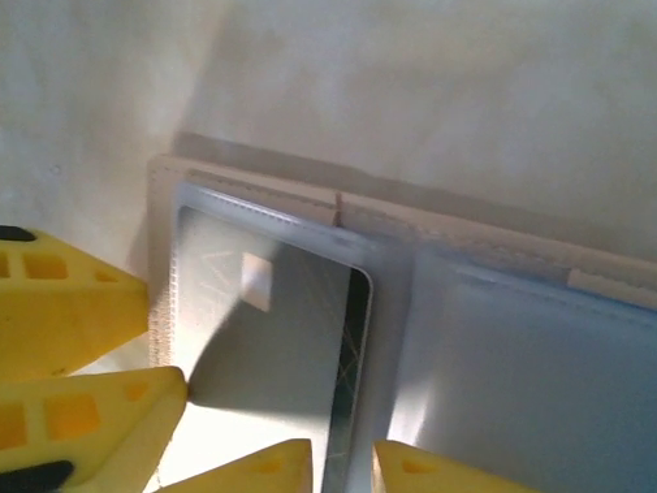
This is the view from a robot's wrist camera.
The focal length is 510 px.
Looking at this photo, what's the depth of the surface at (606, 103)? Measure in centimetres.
7.5 centimetres
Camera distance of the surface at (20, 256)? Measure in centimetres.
13.2 centimetres
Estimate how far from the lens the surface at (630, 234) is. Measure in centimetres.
7.5 centimetres
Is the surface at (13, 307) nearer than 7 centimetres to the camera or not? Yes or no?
no
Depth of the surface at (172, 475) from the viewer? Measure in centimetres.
14.8 centimetres
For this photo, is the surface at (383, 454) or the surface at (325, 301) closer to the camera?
the surface at (383, 454)
